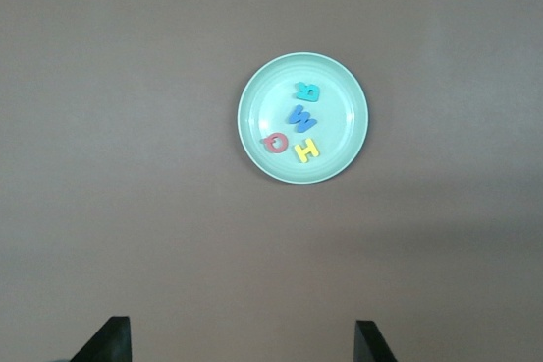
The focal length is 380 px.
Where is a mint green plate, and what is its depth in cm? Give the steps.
Pixel: (282, 90)
Opposite edges: (303, 52), (303, 183)
Span in pixels = 183 − 52 = 131 px
Physical span ≈ 19.9 cm
Distance from the camera = focal length × physical span ÷ span in pixels = 380 × 19.9 ÷ 131 = 57.7 cm
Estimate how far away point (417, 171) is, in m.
0.61
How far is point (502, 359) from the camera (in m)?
0.64
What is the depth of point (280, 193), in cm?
62.3
